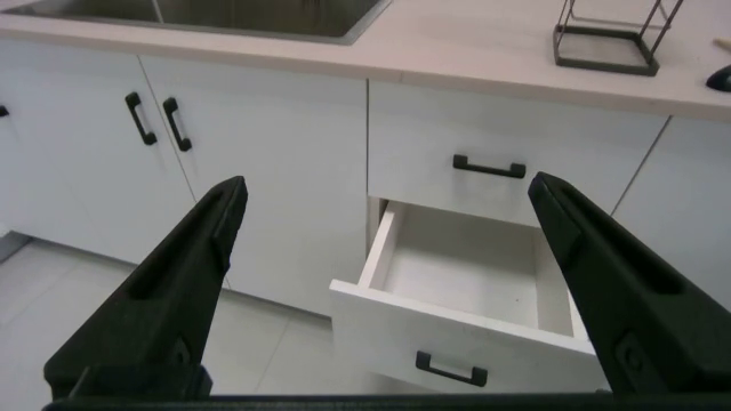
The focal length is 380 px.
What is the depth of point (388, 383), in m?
0.914
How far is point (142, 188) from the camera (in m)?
0.812
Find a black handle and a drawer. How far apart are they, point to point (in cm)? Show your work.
Black handle: pixel (478, 380), depth ~ 53.2 cm
Drawer: pixel (579, 143), depth ~ 49.3 cm
Gap across the image ~ 35.1 cm
Depth gap = 53.2 - 49.3 = 3.9 cm
Straight-line distance = sqrt(gap across the image**2 + depth gap**2) = sqrt(35.1**2 + 3.9**2) = 35.3 cm
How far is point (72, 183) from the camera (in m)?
0.875
